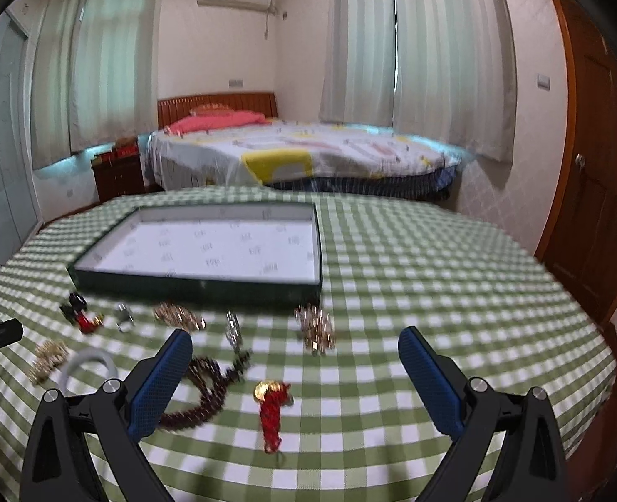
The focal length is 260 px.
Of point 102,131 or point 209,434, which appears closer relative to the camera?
point 209,434

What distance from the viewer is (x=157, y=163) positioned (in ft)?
5.383

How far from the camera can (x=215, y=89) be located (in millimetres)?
2218

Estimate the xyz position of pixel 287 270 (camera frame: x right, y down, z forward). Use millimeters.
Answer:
(-24, 23, 299)

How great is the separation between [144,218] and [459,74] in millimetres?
1763

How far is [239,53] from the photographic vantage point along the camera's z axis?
7.056 ft

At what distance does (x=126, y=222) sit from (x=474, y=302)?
1.773 ft

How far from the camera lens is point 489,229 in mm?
466

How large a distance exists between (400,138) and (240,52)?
212.0 cm

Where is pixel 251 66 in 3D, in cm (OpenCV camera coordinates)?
(-61.1, -213.5, 233.1)

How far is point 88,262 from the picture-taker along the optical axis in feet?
0.868

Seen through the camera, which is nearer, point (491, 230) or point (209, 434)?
point (209, 434)

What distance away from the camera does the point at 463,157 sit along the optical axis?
1365 millimetres

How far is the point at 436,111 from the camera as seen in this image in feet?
4.318

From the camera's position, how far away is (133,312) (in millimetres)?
221

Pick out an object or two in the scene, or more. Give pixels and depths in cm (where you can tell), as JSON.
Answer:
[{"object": "shallow dark green tray", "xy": [201, 284], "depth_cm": 22.7}, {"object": "red tassel charm", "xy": [272, 408], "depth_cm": 14.9}, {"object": "bed", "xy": [301, 158], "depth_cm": 70.4}, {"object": "dark bead bracelet", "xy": [205, 398]}, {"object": "table", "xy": [447, 292], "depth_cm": 27.6}]

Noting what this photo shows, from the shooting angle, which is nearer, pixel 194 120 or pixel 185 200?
pixel 185 200

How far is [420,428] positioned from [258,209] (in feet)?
1.219
